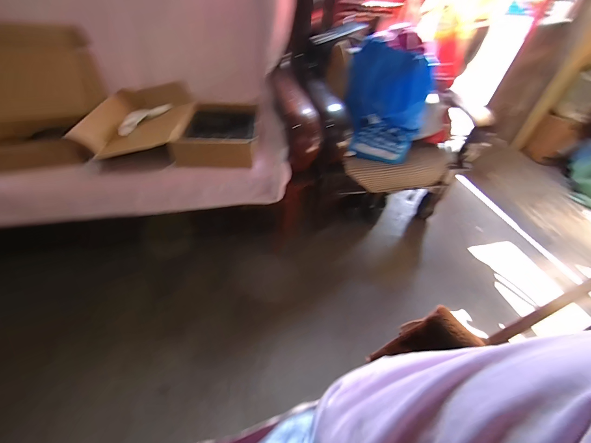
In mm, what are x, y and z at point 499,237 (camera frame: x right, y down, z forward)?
(1165, 93, 1582)

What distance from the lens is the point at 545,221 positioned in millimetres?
1685

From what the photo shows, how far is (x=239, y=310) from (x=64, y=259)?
0.62 meters

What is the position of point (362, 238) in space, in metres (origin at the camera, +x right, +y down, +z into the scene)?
(0.344, 0.088, 1.418)

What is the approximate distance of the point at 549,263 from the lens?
1428mm

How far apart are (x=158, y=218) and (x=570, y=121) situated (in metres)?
2.73

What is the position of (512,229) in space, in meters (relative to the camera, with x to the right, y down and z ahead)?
(1.253, 0.049, 1.598)

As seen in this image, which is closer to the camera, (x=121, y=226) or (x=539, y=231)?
(x=121, y=226)

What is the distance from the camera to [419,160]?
1.28 meters

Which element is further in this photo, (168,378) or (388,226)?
(388,226)

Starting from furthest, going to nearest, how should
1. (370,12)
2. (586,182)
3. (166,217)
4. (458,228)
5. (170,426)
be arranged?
(586,182) → (458,228) → (370,12) → (166,217) → (170,426)

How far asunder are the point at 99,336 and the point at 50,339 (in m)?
0.12

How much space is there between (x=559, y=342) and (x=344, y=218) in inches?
47.96

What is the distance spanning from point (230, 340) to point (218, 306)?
14.2cm

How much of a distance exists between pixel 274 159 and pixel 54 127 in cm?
76.5

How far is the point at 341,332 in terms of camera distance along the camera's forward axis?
1.03 meters

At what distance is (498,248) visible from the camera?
4.859 feet

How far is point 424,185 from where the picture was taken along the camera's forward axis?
1327 mm

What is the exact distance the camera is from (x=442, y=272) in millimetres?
1373

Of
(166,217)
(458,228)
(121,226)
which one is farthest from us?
(458,228)

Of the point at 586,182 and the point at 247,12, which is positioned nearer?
the point at 247,12

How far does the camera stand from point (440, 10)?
3.463 feet

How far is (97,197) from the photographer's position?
0.96 m
